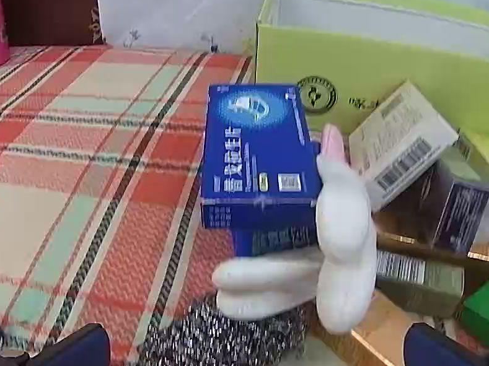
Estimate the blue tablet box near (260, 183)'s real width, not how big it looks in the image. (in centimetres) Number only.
5.6
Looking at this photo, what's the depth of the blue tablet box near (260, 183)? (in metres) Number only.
0.216
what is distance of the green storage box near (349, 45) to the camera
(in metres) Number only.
0.320
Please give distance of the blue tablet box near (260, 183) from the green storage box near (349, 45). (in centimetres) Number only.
16.6
